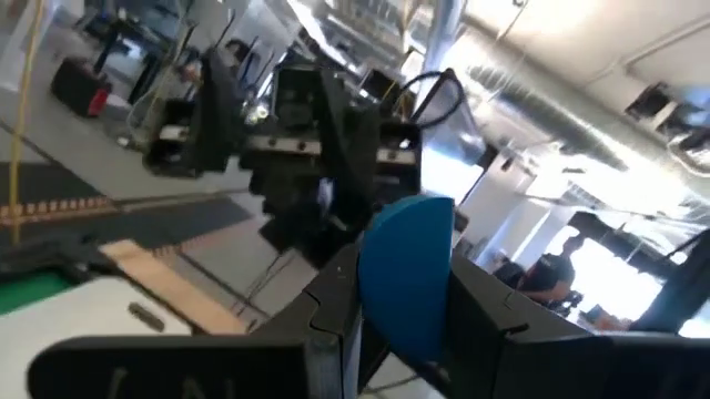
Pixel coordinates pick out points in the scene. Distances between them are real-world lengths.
### What's the length of the vector from pixel 564,170 to pixel 647,244? A rough figure will do.
Around 4 ft

### Tell me the distance between pixel 578,113 and pixel 330,311. A rough figure will do.
Around 14 ft

### How much further from the camera does pixel 466,49 appear to be than pixel 221,123? A rough figure will do.
Around 11 ft

### does pixel 647,244 exceed 20 ft in distance from the camera
No

### Taking depth into account, what's the distance between pixel 466,49 and pixel 340,295? A rough figure will do.
Around 13 ft

### Checking: how far is pixel 564,170 from my camera right now? A rough figure will do.
Around 15 ft

